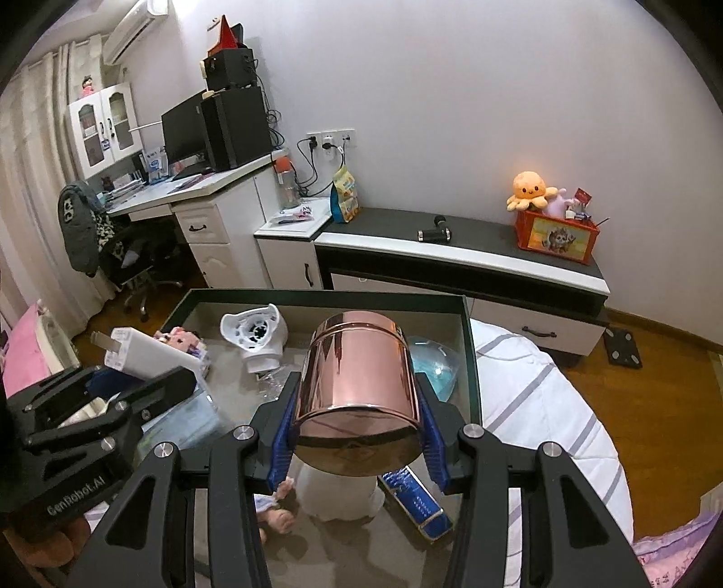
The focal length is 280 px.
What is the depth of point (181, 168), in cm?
142.4
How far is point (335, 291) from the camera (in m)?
0.237
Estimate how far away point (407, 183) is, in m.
1.128
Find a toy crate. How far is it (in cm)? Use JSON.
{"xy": [570, 239], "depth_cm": 78.4}
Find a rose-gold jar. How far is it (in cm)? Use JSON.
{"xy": [357, 419], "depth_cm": 7.8}
